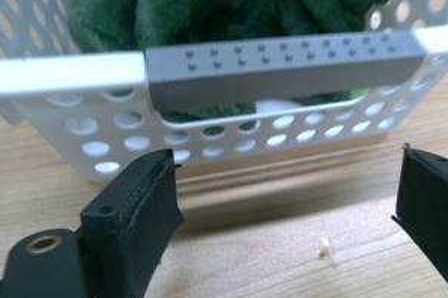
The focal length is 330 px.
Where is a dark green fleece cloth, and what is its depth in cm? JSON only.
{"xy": [140, 9], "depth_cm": 12.2}
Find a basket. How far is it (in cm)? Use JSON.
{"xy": [157, 79], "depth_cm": 8.0}
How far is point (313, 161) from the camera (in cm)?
16.0
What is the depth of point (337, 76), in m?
0.094
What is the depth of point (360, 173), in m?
0.159
